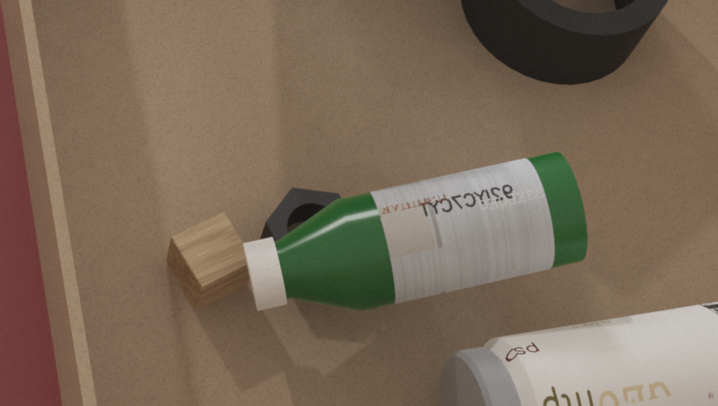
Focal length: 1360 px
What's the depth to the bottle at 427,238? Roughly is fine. 57 cm
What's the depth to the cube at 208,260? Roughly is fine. 60 cm
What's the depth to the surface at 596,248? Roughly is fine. 68 cm
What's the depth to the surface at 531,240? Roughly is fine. 58 cm
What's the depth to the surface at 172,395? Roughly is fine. 60 cm
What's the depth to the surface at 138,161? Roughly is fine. 65 cm
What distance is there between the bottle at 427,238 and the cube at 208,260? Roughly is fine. 10 cm
